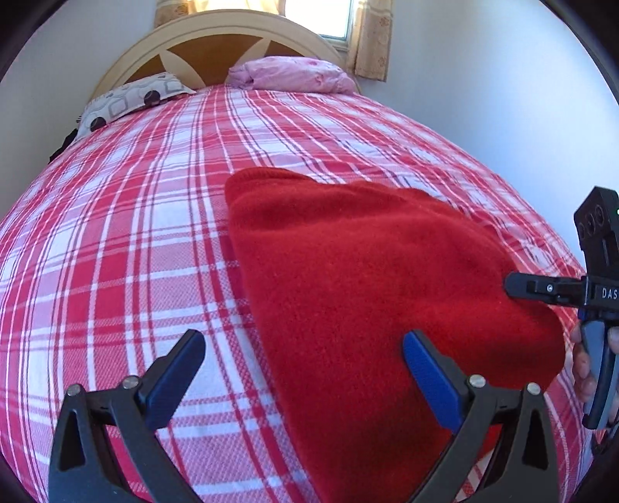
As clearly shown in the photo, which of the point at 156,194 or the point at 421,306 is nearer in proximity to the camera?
the point at 421,306

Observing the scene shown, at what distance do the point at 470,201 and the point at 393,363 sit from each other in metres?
0.360

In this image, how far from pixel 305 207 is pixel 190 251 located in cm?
10.7

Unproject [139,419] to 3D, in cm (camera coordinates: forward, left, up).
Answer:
(4.3, 4.5, -4.3)

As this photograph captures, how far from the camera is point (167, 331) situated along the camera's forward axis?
143 millimetres

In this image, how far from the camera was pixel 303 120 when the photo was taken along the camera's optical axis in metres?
0.483

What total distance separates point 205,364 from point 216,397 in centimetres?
2.3

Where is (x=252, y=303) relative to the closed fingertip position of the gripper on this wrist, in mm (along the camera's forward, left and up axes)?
(4, 29, 11)

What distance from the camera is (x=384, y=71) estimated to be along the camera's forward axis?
3.868ft

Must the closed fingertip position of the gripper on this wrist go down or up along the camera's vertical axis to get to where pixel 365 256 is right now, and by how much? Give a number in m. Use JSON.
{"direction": "up", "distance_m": 0.039}

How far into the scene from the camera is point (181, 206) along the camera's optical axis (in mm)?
230

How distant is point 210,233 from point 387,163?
0.307 meters

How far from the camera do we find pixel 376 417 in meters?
0.088

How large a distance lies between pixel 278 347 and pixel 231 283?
3.27 inches

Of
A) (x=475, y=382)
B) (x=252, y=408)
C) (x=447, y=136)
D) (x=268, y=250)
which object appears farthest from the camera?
(x=447, y=136)

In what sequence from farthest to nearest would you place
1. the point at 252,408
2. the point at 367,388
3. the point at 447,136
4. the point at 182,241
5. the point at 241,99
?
1. the point at 447,136
2. the point at 241,99
3. the point at 182,241
4. the point at 252,408
5. the point at 367,388

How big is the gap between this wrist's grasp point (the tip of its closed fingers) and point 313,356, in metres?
0.027

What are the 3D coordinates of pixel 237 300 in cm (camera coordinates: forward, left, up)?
(16.7, 4.7, -2.7)

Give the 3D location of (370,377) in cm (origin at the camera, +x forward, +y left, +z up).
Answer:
(9.8, -3.2, -5.3)

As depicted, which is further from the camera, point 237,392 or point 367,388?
point 237,392

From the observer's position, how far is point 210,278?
177 mm

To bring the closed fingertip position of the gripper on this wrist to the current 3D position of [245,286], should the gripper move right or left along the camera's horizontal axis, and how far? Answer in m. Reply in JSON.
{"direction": "left", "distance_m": 0.035}

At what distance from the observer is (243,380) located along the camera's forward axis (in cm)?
13.0

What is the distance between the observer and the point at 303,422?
9.2 cm

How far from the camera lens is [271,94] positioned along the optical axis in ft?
2.376

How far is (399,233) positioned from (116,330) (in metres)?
0.226

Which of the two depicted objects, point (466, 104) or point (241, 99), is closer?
point (241, 99)
